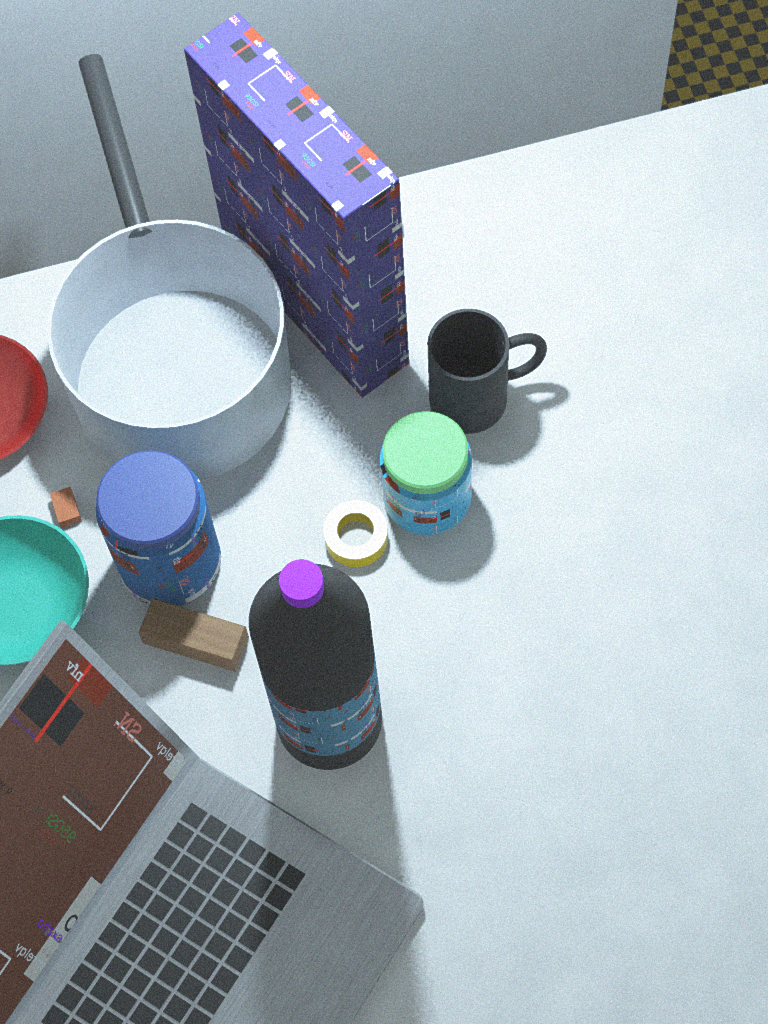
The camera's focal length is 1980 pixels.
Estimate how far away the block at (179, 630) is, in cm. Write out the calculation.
Actual size ≈ 8.7 cm
Edge pixels: (144, 619), (243, 650)
Size in the image = sqrt((243 - 144)^2 + (650 - 619)^2) = 104 px
Depth = focal length * actual size / size in the image = 1980 * 8.7 / 104 = 165.6 cm
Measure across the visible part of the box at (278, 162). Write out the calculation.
Actual size ≈ 31.3 cm
Edge pixels: (190, 45), (407, 332)
Size in the image = sqrt((407 - 190)^2 + (332 - 45)^2) = 360 px
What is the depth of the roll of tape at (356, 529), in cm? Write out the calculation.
Actual size ≈ 5.8 cm
Edge pixels: (356, 500), (356, 566)
Size in the image = 566 - 500 = 66 px
Depth = focal length * actual size / size in the image = 1980 * 5.8 / 66 = 174.0 cm
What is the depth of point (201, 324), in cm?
179.4
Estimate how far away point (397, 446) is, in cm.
163.3
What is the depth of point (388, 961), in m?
1.551
